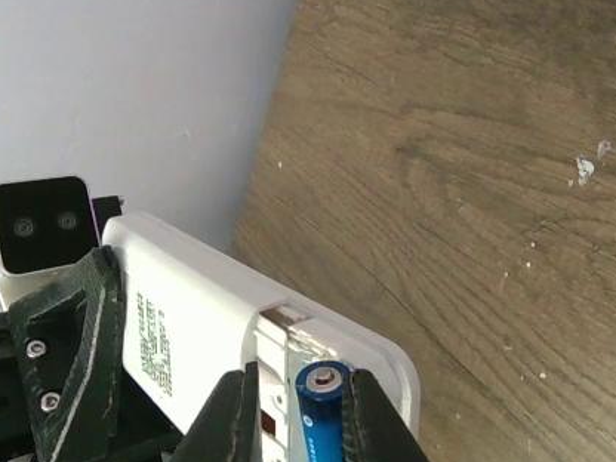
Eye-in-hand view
- What's the range from the camera to the surface at x=79, y=335? Round it. Answer in a sentence.
- That's 22 cm.
- How far do you reckon the surface at x=277, y=277 is from the surface at x=139, y=187? Round it. Tell me briefly.
- Around 20 cm, point to point.
- Judging from the image, how far is the surface at x=419, y=169 from the surface at x=218, y=175? Round it. Answer in a sentence.
- My estimate is 33 cm.
